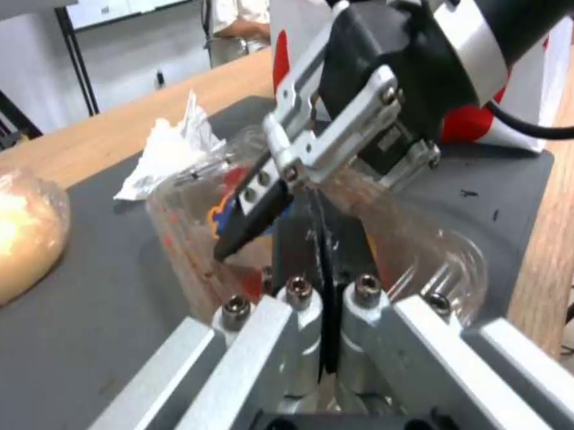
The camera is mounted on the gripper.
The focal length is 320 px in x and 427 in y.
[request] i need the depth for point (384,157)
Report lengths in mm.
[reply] Approximately 161 mm
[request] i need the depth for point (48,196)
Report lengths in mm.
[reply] Approximately 247 mm
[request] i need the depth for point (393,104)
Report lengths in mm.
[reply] Approximately 124 mm
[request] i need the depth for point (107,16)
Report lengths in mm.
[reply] Approximately 2358 mm
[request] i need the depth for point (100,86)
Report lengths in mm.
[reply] Approximately 2583 mm
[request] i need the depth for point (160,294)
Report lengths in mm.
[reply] Approximately 205 mm
